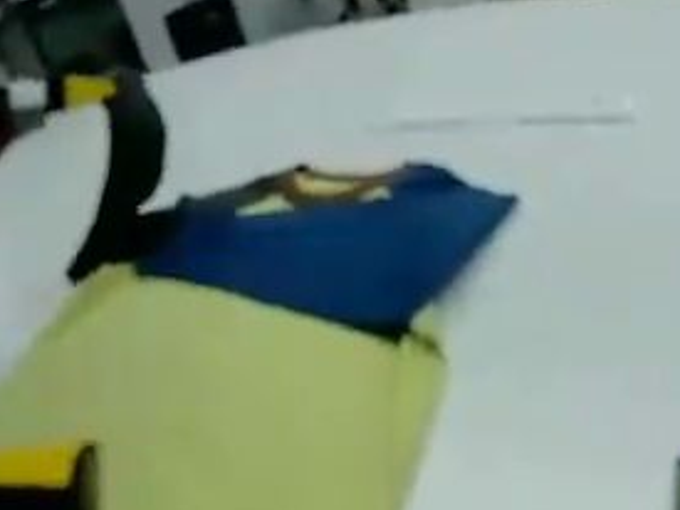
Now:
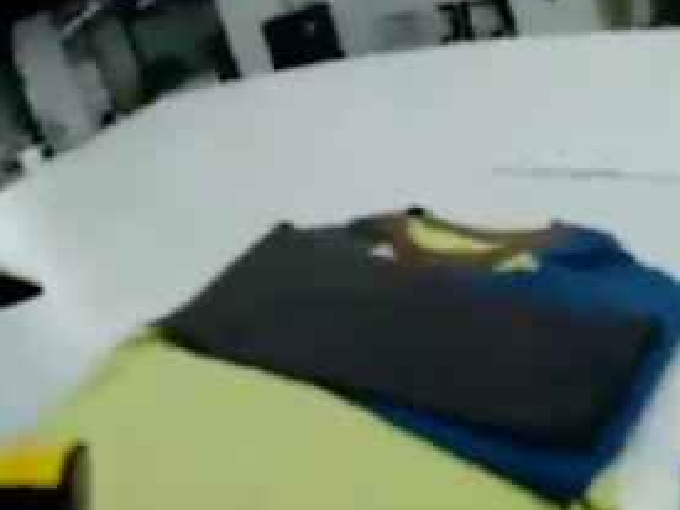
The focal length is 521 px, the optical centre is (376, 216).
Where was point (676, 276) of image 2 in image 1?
[494, 190]
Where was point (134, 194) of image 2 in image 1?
[65, 184]
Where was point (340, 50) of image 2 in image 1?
[240, 36]
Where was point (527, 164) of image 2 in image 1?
[392, 122]
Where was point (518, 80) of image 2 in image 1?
[394, 53]
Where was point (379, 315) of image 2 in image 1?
[271, 241]
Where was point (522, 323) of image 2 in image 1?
[374, 232]
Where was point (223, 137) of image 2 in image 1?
hidden
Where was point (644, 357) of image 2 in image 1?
[460, 245]
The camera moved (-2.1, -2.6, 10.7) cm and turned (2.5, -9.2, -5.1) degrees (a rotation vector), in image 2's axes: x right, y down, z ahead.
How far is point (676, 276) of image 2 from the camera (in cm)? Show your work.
In image 1: (494, 190)
Lens distortion: too large to triangulate
Estimated depth ≈ 27.5 cm
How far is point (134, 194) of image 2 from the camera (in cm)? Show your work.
In image 1: (65, 184)
Lens distortion: too large to triangulate
Estimated depth ≈ 76.1 cm
